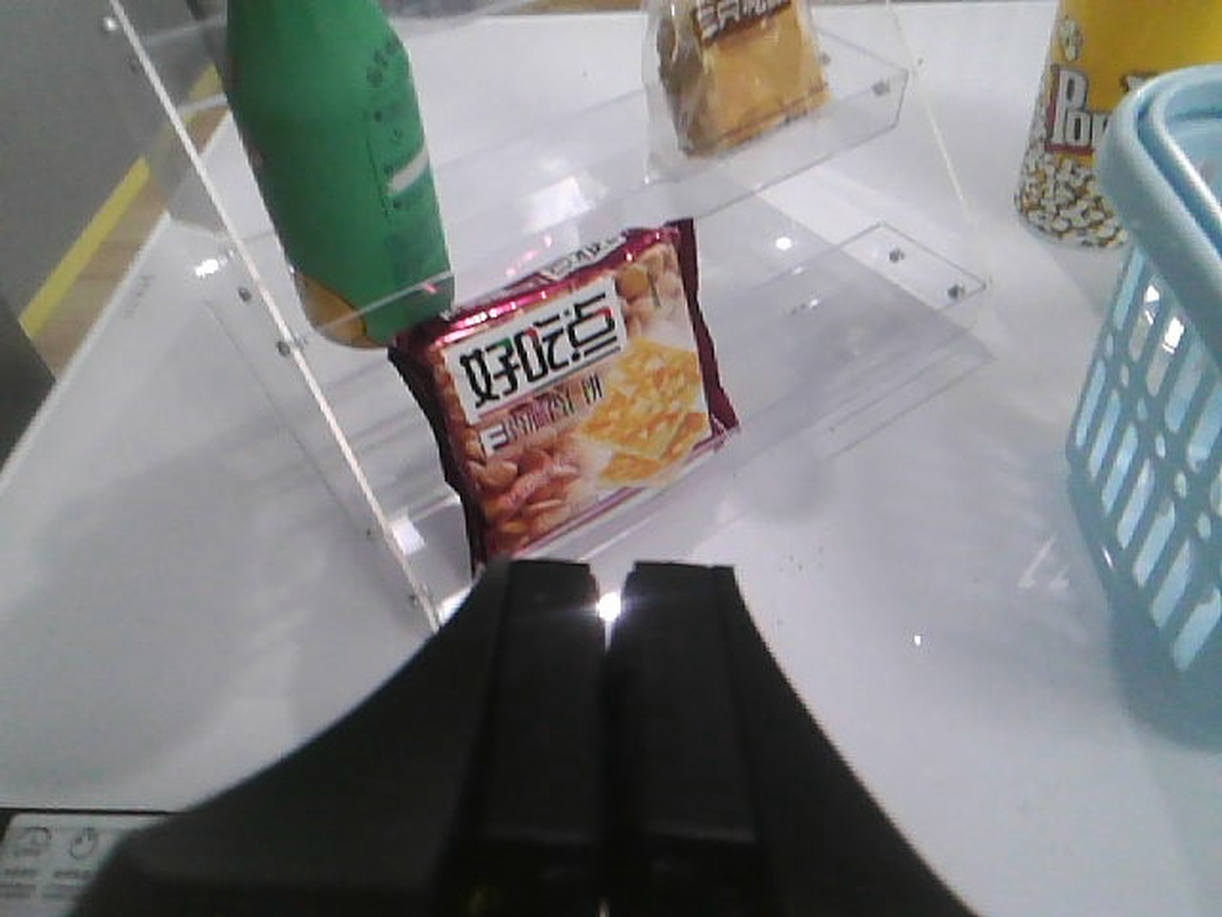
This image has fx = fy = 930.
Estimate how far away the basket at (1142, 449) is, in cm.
36.3
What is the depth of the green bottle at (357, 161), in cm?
33.9
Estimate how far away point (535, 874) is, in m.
0.071
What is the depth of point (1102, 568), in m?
0.420
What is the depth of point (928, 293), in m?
0.563
